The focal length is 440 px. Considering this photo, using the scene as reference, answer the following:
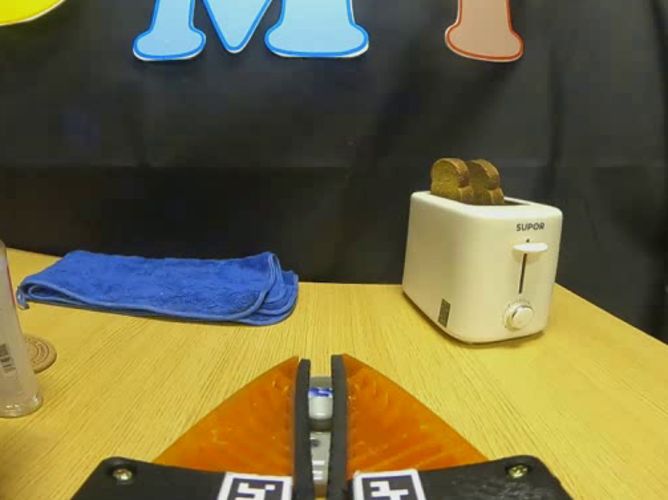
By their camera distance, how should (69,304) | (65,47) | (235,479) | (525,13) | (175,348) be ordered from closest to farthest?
1. (235,479)
2. (175,348)
3. (69,304)
4. (65,47)
5. (525,13)

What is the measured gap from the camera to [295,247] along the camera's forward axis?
630 millimetres

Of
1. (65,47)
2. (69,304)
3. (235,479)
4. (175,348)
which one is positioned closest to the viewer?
(235,479)

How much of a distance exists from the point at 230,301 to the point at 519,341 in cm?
33.0

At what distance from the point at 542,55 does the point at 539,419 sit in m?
0.63

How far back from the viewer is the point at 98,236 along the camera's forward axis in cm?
60.4

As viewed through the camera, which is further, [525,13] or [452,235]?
[525,13]

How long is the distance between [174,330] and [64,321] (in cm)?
13.4

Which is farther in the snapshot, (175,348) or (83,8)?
(83,8)

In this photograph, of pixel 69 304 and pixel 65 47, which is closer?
pixel 69 304

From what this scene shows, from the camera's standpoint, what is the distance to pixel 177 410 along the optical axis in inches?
11.78

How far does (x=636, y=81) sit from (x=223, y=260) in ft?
2.45

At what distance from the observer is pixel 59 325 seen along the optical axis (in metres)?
0.40

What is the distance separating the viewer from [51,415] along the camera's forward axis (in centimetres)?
25.2

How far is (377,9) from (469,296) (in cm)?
47.9

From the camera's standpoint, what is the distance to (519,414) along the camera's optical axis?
0.989 ft

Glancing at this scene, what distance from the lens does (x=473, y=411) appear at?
1.026ft

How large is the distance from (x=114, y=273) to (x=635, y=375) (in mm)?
630

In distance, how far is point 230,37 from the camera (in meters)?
0.53

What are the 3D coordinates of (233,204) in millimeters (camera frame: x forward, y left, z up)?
(603, 147, 72)

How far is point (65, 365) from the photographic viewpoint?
32.8 centimetres

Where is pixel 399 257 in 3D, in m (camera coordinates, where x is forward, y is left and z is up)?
(0.650, -0.100, -0.016)

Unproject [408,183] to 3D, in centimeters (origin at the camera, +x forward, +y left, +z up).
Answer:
(61.8, -11.1, 10.9)
